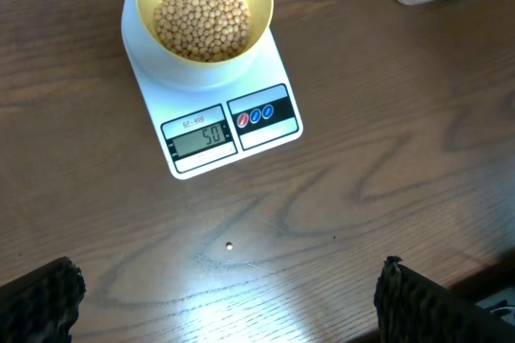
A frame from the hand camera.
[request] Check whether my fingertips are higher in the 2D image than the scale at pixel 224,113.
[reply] No.
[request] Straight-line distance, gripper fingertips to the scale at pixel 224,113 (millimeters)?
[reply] I estimate 253 millimeters.
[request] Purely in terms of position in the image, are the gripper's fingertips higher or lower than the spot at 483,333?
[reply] In the image, the gripper's fingertips appear higher than the spot at 483,333.
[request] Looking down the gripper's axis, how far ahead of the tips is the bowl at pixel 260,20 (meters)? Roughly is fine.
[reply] Something like 0.25 meters.
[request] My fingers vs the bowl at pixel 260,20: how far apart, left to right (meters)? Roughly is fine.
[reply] 0.03 meters to the right to line up with the bowl at pixel 260,20.
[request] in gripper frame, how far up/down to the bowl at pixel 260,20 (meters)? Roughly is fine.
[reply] The up/down offset of the bowl at pixel 260,20 from the tool axis, in the gripper frame, is 0.07 meters up.
